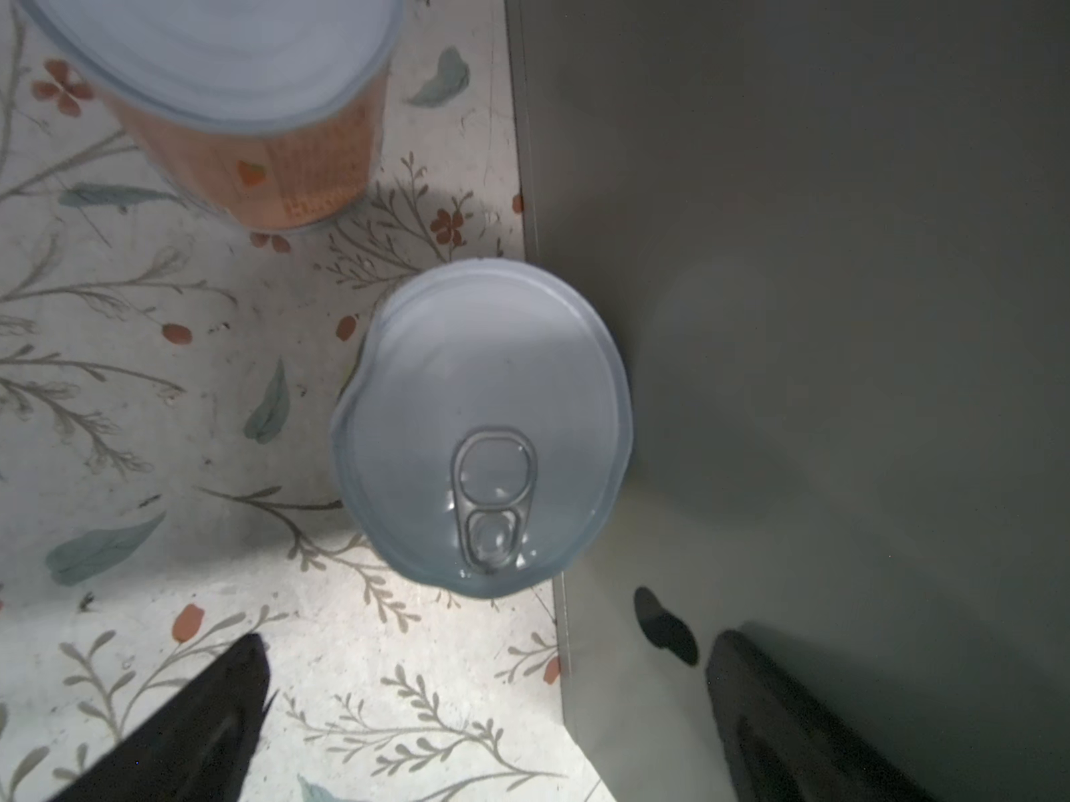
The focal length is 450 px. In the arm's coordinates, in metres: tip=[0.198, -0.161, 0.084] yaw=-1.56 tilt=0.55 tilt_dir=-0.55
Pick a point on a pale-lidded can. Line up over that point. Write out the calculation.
Pale-lidded can: at (481, 419)
Going straight down, the gripper lands at: (420, 550)
Offset right in the picture ≈ 0.004 m
Offset up in the picture ≈ 0.047 m
Picture right, in the arm's axes = (cos(yaw), sin(yaw)) = (cos(-1.56), sin(-1.56)) = (0.011, -1.000)
Picture up, in the arm's axes = (-sin(yaw), cos(yaw)) = (1.000, 0.011)
Move = offset right × picture right + offset up × picture up = 0.004 × (0.011, -1.000) + 0.047 × (1.000, 0.011) = (0.047, -0.003) m
New position = tip + move = (0.198, -0.161) + (0.047, -0.003) = (0.245, -0.164) m
Length of the move = √(0.047² + (-0.003)²) = 0.047 m
Lined up before moving (within 0.02 m)? 0.047 ≥ 0.02, so no
